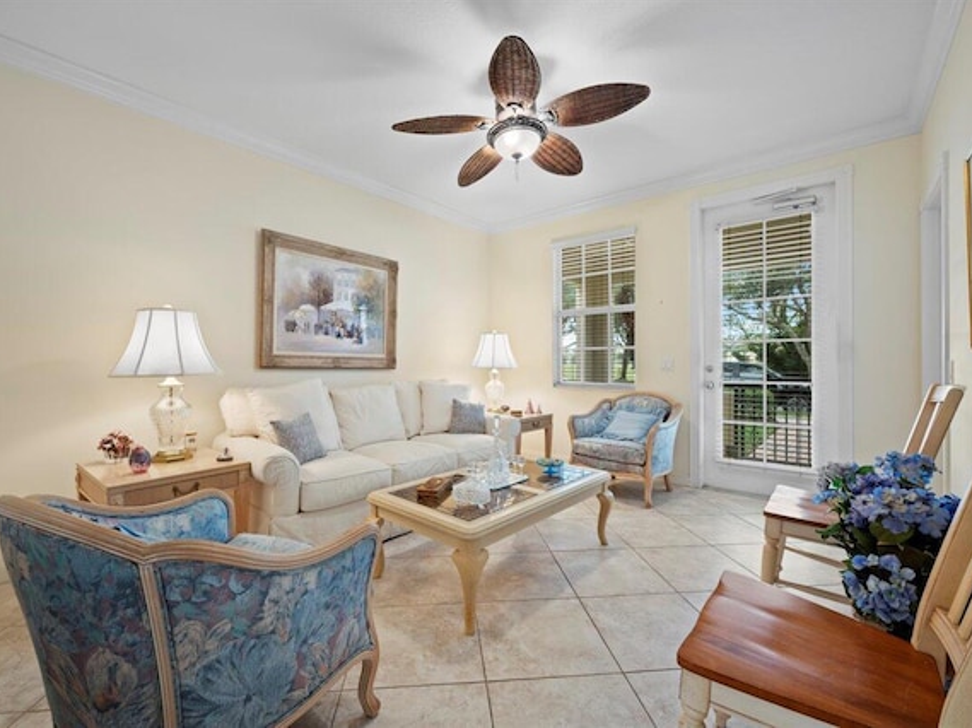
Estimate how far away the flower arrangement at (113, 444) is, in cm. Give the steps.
Opposite edges: (97, 445), (134, 445)
Real size ≈ 18.4 cm
Size in pixels = 134 - 97 = 37 px
Focal length ≈ 440 px
Distance = focal length * real size / size in pixels = 440 * 18.4 / 37 = 218.8 cm
